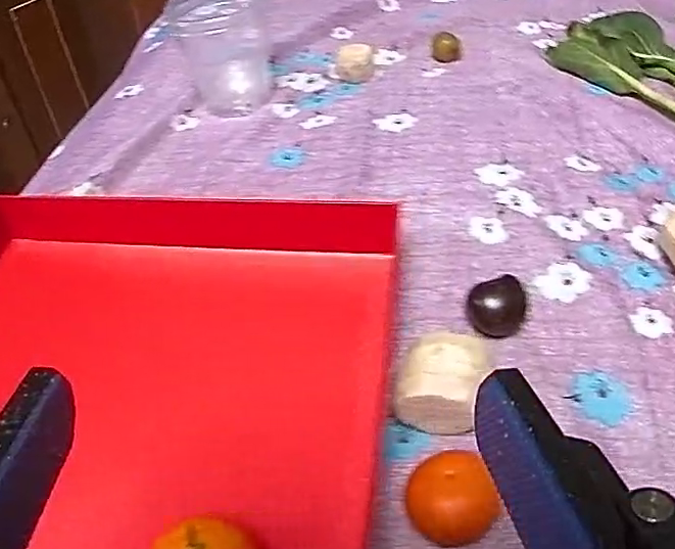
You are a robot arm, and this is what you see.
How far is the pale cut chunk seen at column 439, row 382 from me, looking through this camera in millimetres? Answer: 226
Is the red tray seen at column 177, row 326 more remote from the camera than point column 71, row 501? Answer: Yep
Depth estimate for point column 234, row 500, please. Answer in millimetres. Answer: 225
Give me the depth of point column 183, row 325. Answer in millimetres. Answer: 290
